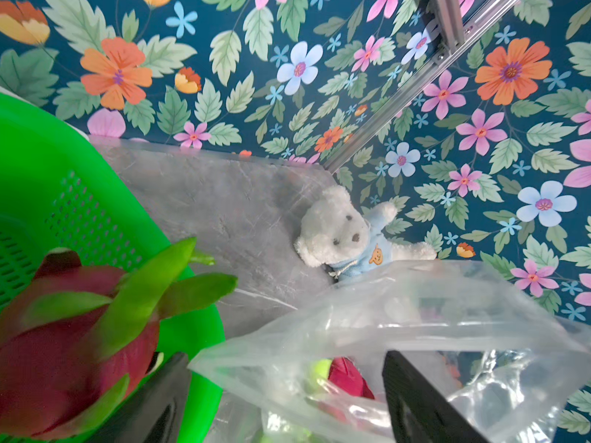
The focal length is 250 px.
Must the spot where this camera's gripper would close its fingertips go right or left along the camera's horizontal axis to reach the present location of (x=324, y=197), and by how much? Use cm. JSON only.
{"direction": "right", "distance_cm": 5.4}

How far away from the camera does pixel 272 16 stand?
32.8cm

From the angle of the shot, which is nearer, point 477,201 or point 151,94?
point 151,94

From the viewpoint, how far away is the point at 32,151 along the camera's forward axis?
0.185 meters

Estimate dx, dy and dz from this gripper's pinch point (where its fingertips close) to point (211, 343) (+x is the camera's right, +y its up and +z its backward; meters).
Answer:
(-0.061, -0.035, -0.089)

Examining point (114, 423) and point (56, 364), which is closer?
point (114, 423)

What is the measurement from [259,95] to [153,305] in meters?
0.395

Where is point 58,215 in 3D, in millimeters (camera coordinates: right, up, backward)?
(-200, 5, -206)

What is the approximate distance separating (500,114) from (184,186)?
0.668 meters

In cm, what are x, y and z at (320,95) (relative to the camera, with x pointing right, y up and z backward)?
(4.9, 24.1, -50.7)

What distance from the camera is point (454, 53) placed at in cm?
56.5

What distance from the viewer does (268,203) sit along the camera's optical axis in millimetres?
476

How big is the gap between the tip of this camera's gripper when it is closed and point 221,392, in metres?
0.112

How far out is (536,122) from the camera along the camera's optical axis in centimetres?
52.2

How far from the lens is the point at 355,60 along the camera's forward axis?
0.477m

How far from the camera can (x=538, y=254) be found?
0.547 m

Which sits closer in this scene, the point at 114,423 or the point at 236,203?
the point at 114,423

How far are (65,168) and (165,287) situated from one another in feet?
0.535

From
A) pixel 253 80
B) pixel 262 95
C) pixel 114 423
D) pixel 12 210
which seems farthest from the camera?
pixel 262 95

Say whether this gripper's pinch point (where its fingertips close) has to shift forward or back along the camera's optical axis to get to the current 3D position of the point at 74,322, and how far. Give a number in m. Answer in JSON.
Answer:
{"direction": "forward", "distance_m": 0.022}

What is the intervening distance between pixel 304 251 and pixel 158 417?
381 millimetres

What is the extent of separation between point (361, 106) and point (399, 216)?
302mm

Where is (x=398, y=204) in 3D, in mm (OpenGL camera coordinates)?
(293, 45, -711)

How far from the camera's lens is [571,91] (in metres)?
0.489

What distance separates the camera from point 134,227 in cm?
18.6

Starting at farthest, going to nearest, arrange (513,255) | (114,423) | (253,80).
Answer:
(513,255) > (253,80) > (114,423)

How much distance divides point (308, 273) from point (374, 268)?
5.03 inches
